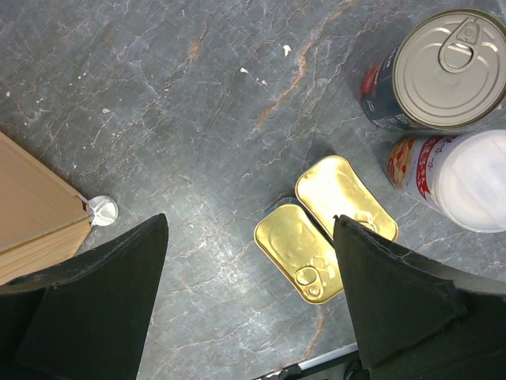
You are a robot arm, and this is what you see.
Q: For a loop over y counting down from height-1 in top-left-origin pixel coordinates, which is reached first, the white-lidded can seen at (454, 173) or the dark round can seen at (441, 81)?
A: The white-lidded can
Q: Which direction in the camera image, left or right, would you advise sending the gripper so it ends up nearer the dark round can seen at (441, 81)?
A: Right
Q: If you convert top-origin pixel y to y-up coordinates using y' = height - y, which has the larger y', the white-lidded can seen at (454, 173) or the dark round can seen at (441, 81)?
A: The dark round can
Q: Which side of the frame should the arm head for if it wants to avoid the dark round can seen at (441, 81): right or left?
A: Left
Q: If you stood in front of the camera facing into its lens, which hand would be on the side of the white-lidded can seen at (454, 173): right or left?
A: Left
